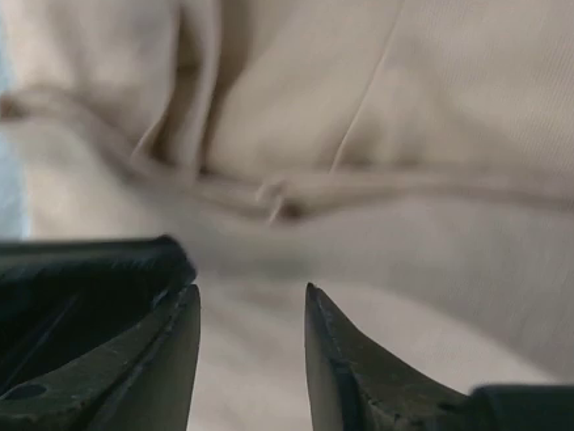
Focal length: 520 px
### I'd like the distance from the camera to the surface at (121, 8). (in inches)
Approximately 6.9in

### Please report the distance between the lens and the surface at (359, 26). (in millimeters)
Approximately 144mm

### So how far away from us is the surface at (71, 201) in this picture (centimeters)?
Approximately 22.1cm

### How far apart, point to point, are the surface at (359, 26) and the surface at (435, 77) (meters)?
Approximately 0.025m

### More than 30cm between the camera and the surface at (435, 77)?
Nope

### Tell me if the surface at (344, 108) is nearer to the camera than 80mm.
Nope

